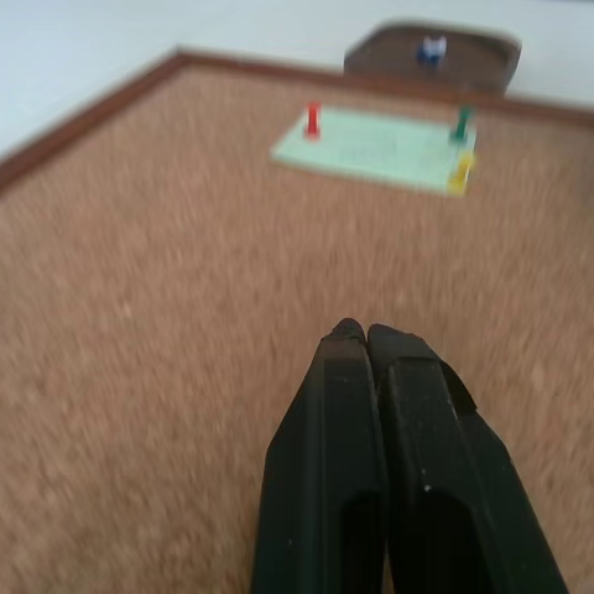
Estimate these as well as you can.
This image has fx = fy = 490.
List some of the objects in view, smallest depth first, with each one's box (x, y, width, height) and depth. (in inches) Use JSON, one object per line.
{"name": "yellow push pin", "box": [448, 152, 27, 42], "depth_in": 7.2}
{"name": "light green paper", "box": [272, 108, 203, 85], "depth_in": 7.8}
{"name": "green push pin", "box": [450, 106, 23, 38], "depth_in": 8.1}
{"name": "red push pin", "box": [304, 103, 17, 37], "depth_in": 8.2}
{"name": "blue push pin", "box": [417, 36, 30, 30], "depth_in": 10.6}
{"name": "brown tray", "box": [344, 24, 177, 70], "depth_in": 10.7}

